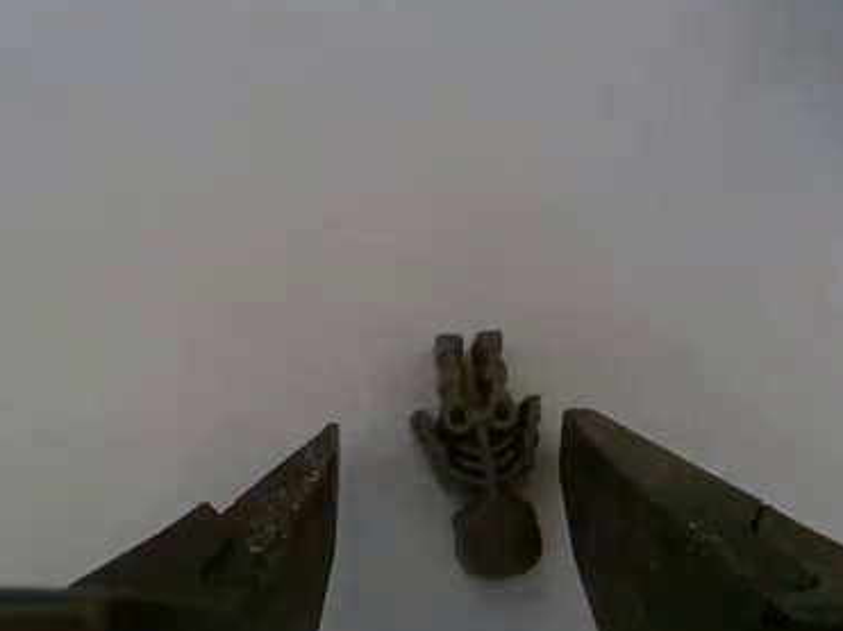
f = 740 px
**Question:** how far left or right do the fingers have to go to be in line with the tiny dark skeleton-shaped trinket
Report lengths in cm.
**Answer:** right by 0.6 cm

